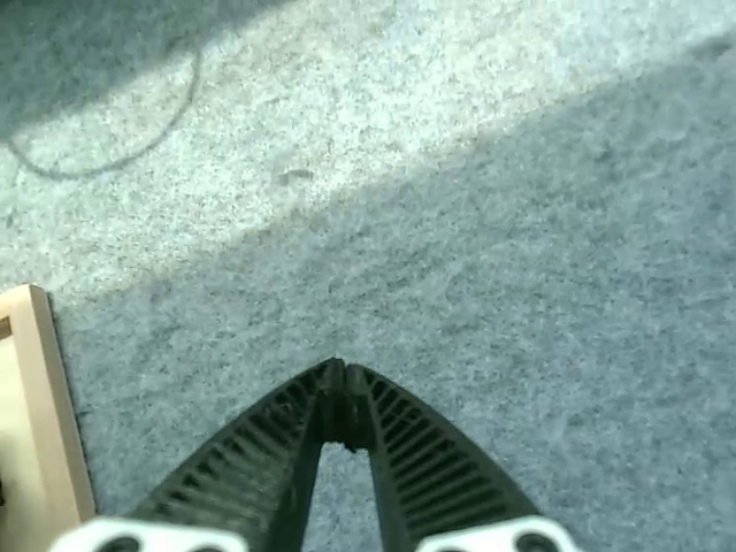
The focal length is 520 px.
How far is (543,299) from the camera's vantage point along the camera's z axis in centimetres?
16.6

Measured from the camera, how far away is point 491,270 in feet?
0.561

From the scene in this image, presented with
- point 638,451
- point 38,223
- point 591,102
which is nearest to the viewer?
point 638,451

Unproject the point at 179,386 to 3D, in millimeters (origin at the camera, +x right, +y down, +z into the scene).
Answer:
(-68, 38, 177)

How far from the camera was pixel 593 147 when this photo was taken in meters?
0.177

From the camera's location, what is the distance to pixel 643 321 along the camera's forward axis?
0.159 metres

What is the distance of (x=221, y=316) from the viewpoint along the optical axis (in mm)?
181

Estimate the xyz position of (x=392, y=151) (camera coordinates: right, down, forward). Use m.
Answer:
(0.004, -0.046, 0.189)

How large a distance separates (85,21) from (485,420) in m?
0.238

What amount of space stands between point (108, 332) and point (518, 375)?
0.143 meters

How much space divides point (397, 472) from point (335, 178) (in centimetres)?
12.1

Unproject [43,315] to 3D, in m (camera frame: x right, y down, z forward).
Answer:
(-0.121, 0.014, 0.186)

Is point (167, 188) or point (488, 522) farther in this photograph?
point (167, 188)

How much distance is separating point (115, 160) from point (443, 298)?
14.2 centimetres

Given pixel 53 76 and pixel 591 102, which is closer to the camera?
pixel 591 102

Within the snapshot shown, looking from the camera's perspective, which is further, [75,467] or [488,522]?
[75,467]

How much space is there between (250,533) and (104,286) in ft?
0.478

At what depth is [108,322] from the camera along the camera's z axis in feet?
0.617

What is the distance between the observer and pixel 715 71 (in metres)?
0.177

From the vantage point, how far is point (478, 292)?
0.557 feet

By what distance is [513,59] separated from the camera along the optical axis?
0.191m

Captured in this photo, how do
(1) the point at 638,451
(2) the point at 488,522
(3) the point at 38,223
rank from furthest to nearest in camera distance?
(3) the point at 38,223 > (1) the point at 638,451 > (2) the point at 488,522

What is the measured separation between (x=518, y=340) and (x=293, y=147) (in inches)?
4.23
